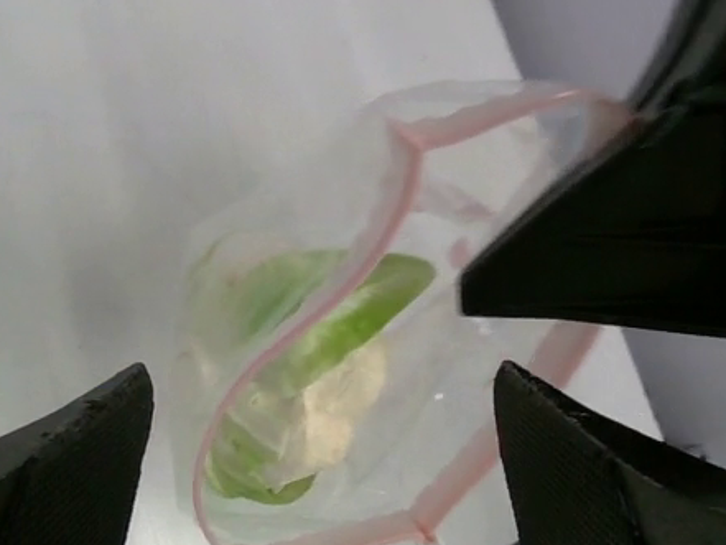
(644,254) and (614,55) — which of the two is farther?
(614,55)

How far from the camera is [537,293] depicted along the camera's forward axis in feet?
0.61

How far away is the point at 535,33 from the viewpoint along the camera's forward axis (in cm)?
87.1

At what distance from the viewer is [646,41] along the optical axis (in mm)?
772

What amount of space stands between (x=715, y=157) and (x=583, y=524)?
0.358 feet

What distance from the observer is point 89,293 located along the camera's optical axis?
1.230 feet

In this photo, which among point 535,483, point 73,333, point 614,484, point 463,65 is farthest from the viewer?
point 463,65

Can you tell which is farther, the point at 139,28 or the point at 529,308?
the point at 139,28

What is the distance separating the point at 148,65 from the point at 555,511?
17.31 inches

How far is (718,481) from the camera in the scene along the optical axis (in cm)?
8.2

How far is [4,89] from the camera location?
384 millimetres

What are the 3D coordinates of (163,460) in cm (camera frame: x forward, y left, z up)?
(37.1, 11.8, -11.1)

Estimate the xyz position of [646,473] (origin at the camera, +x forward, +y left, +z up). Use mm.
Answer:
(85, -37, -26)

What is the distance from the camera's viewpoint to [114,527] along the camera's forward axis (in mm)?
118

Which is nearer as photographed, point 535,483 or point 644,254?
point 535,483

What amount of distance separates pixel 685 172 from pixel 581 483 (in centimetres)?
10.2

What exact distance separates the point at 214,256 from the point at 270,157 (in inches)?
4.47

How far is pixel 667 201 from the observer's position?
171 millimetres

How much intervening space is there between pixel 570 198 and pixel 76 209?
313 millimetres

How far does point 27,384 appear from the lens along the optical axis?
13.23 inches

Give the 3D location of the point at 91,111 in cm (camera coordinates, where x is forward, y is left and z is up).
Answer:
(41.6, 17.8, 10.6)

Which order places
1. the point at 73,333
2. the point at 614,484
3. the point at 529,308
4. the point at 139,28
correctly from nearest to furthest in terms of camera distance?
the point at 614,484
the point at 529,308
the point at 73,333
the point at 139,28

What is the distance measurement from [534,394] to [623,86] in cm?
77.0
